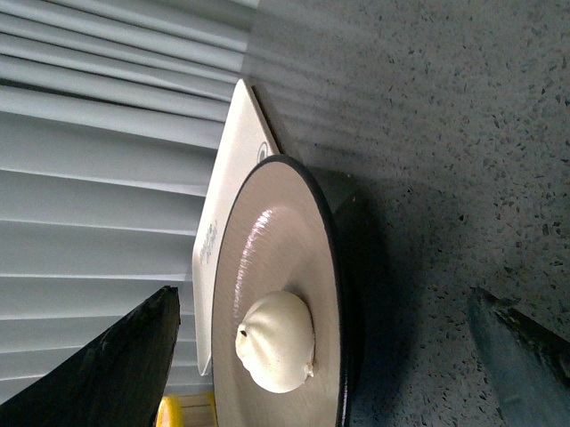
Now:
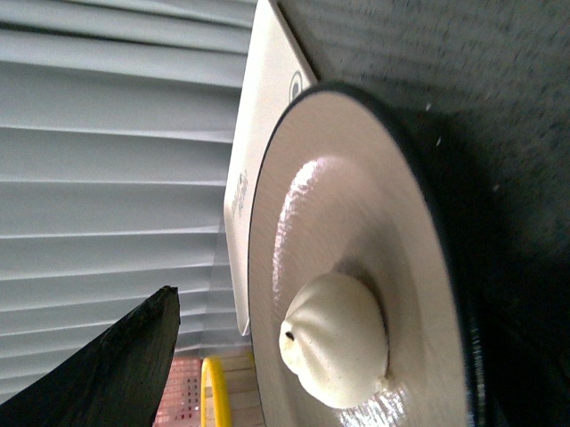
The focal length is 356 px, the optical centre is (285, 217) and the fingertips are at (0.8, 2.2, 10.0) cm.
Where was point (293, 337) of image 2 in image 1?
[246, 334]
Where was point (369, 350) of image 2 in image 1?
[300, 340]
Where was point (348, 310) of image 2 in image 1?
[287, 312]
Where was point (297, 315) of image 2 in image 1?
[250, 318]
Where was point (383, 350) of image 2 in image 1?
[311, 343]
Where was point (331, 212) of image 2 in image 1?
[281, 248]
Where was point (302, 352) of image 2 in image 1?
[252, 344]
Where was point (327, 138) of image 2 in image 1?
[278, 193]
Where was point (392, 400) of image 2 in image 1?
[315, 380]
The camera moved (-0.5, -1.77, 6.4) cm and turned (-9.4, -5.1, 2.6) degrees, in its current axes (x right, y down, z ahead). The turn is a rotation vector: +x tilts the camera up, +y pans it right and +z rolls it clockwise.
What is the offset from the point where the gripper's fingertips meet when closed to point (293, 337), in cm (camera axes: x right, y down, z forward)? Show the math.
Same point in image 1: (246, 334)
Lens distortion: small
With the camera's turn undone = (246, 334) rotated by (9.4, 5.1, -2.6) degrees = (283, 272)
Disparity in y = 272 - 337 = -65 px
Pixels from centre = 272 - 217 = 55 px
Depth = (focal length × move down - pixels from centre × move ahead) / disparity = (356 × (-1.77) - 55 × 6.4) / (-65) = (-630.12 - 352) / (-65) = -982.12 / (-65) = 15.1 cm
Right of the camera = (x - centre x) × depth / focal length = (293 - 285) × 15.1 / 356 = 0.3 cm
Down from the camera = (y - centre y) × depth / focal length = (337 - 217) × 15.1 / 356 = 5.1 cm
Offset = (right, down, depth) - fingertips = (0.3, 5.1, 15.1) - (0.8, 2.2, 10.0) = (-0.5, 2.9, 5.1) cm
Would closing now pinch that exact spot? no
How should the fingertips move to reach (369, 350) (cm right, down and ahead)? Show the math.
Same point in image 1: (300, 340)
Lens distortion: small
With the camera's turn undone = (300, 340) rotated by (9.4, 5.1, -2.6) degrees = (335, 277)
Disparity in y = 277 - 350 = -73 px
Pixels from centre = 277 - 217 = 60 px
Depth = (focal length × move down - pixels from centre × move ahead) / disparity = (356 × (-1.77) - 60 × 6.4) / (-73) = (-630.12 - 384) / (-73) = -1014.12 / (-73) = 13.9 cm
Right of the camera = (x - centre x) × depth / focal length = (369 - 285) × 13.9 / 356 = 3.3 cm
Down from the camera = (y - centre y) × depth / focal length = (350 - 217) × 13.9 / 356 = 5.2 cm
Offset = (right, down, depth) - fingertips = (3.3, 5.2, 13.9) - (0.8, 2.2, 10.0) = (2.5, 3.0, 3.9) cm
Would closing now pinch that exact spot? no
